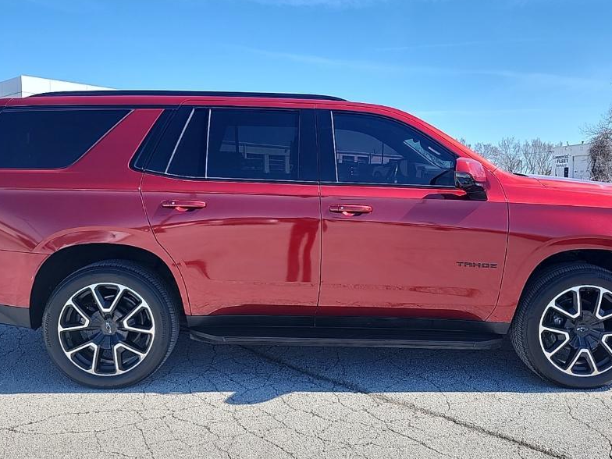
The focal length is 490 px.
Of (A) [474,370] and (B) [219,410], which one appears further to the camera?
(A) [474,370]

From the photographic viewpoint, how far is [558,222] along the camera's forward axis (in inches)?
126

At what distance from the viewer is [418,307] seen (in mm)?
3326

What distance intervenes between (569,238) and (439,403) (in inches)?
53.8

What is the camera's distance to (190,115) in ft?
11.3

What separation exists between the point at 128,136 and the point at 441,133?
217 cm

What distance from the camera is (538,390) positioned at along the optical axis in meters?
3.35

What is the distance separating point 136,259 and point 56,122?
110cm

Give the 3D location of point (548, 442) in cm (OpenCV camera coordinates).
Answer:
(133, 117, 271)

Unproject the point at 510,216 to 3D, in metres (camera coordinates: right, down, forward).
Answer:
(1.34, -0.09, 3.22)

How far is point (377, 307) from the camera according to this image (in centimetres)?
334

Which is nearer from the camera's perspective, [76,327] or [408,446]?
[408,446]

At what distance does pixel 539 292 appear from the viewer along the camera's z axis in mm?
3271

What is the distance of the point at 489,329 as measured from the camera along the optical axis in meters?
3.35

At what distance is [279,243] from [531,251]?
5.46ft

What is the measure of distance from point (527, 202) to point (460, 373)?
4.40 feet

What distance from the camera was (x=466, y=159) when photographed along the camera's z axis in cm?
312

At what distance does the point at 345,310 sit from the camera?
11.0ft

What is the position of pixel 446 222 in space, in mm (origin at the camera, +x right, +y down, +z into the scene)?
(916, -44, 3204)

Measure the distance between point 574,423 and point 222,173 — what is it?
2670 mm

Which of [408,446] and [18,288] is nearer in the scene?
[408,446]
